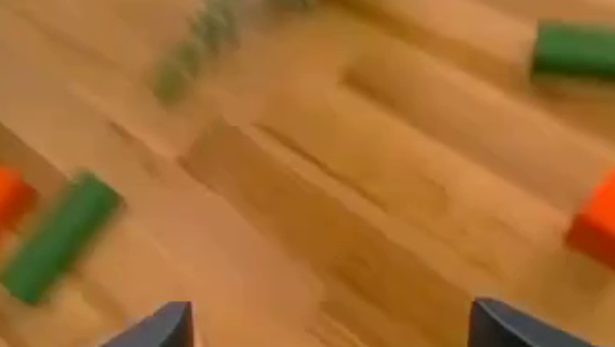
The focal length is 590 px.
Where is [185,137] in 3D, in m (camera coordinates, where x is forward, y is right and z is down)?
(0.348, -0.072, -0.020)

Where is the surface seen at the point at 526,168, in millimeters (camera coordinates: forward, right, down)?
(307, 111, -2)

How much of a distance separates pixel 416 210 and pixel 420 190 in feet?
0.04

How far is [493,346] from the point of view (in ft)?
0.31

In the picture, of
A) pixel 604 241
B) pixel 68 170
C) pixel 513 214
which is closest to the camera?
pixel 604 241

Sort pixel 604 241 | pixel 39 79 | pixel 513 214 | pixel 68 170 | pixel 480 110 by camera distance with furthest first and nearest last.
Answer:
1. pixel 39 79
2. pixel 68 170
3. pixel 480 110
4. pixel 513 214
5. pixel 604 241

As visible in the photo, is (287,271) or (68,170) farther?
(68,170)

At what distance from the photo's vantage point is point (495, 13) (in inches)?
13.94

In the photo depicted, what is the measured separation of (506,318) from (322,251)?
0.21 metres

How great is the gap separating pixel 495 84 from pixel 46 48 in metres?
0.29

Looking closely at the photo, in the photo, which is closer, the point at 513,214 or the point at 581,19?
the point at 513,214

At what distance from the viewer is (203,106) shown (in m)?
0.36

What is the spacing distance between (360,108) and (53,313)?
20.3cm

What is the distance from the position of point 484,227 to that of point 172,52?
0.718ft

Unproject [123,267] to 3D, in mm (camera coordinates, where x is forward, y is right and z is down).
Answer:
(315, -100, 51)

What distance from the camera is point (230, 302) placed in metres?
0.30

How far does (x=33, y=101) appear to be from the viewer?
0.38m

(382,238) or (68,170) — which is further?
(68,170)

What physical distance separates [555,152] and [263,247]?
157 millimetres

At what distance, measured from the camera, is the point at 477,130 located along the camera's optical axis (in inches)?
12.64

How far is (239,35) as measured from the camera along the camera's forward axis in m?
0.38

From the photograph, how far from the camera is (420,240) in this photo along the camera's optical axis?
0.30m

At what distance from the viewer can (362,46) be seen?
1.175 ft
